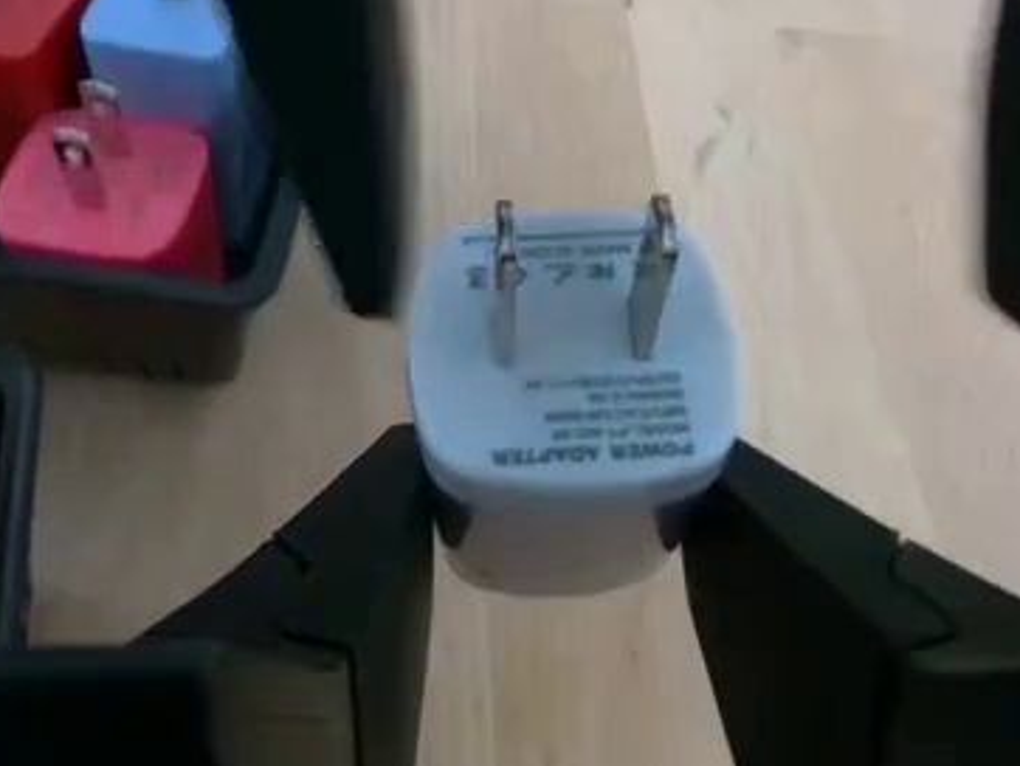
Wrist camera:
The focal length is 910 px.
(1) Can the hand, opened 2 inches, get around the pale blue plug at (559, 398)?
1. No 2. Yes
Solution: 2.
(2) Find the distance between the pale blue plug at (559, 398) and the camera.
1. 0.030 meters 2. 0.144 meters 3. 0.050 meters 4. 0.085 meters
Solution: 4.
